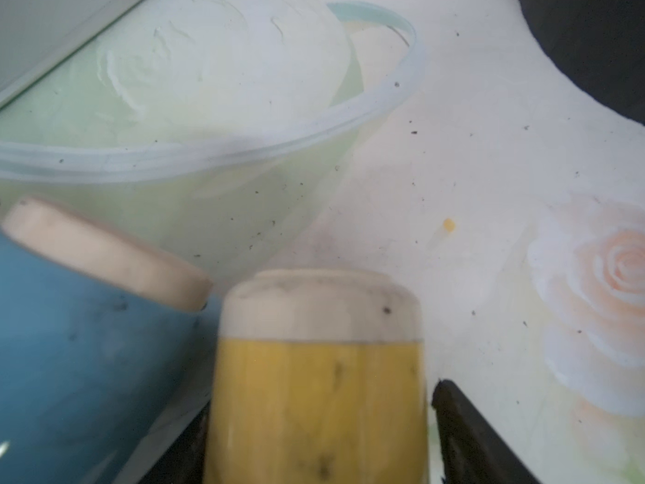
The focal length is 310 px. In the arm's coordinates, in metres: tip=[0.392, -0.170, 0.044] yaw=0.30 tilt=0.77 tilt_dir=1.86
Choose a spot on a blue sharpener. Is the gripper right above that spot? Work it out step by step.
Blue sharpener: at (26, 365)
Spot straight below the gripper: (341, 402)
Gap right in the picture: about -0.056 m
Gap up in the picture: about 0.014 m
Picture right, in the arm's axes = (cos(yaw), sin(yaw)) = (cos(0.30), sin(0.30)) = (0.955, 0.296)
Picture up, in the arm's axes = (-sin(yaw), cos(yaw)) = (-0.296, 0.955)
Move = gap right * picture right + gap up * picture up = -0.056 * (0.955, 0.296) + 0.014 * (-0.296, 0.955) = (-0.058, -0.003) m
New position = tip + move = (0.392, -0.170) + (-0.058, -0.003) = (0.334, -0.173) m
Length of the move = sqrt((-0.058)^2 + (-0.003)^2) = 0.058 m
Lined up (within 0.02 m)? 0.058 >= 0.02, so no
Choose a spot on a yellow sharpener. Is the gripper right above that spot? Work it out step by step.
Yellow sharpener: at (320, 461)
Spot straight below the gripper: (341, 402)
Gap right in the picture: about -0.004 m
Gap up in the picture: about 0.001 m
Picture right, in the arm's axes = (cos(yaw), sin(yaw)) = (cos(0.30), sin(0.30)) = (0.955, 0.296)
Picture up, in the arm's axes = (-sin(yaw), cos(yaw)) = (-0.296, 0.955)
Move = gap right * picture right + gap up * picture up = -0.004 * (0.955, 0.296) + 0.001 * (-0.296, 0.955) = (-0.004, 0.000) m
New position = tip + move = (0.392, -0.170) + (-0.004, 0.000) = (0.388, -0.170) m
Length of the move = sqrt((-0.004)^2 + 0.000^2) = 0.004 m
Lined up (within 0.02 m)? 0.004 < 0.02, so yes
